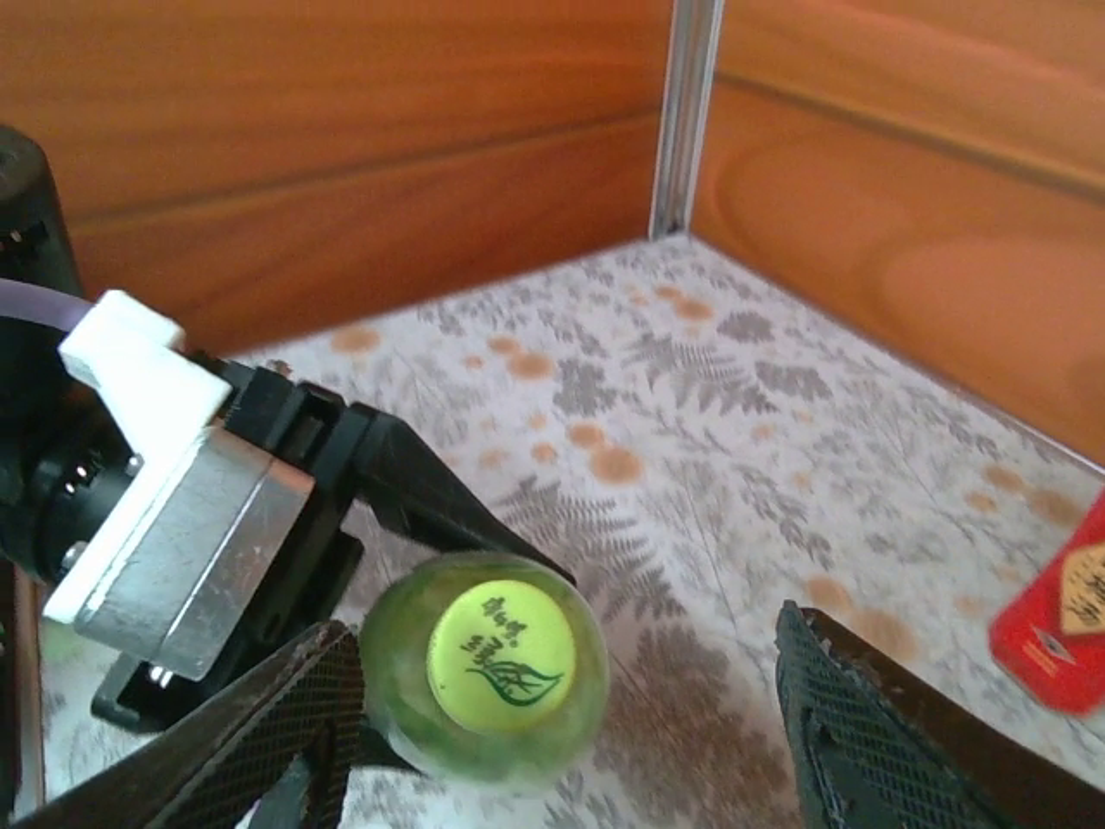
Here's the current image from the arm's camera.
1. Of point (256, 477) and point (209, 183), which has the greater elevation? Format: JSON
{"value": "point (256, 477)"}
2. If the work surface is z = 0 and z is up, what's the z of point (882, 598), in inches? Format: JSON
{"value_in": 0.0}
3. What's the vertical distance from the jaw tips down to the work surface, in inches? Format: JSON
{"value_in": 10.9}
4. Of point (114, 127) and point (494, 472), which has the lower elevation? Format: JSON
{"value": "point (494, 472)"}
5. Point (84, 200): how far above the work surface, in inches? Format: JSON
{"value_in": 5.6}
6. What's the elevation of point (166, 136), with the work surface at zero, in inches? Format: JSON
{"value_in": 7.2}
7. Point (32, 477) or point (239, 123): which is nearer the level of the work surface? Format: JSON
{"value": "point (239, 123)"}
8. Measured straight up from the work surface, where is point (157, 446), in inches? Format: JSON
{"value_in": 10.8}
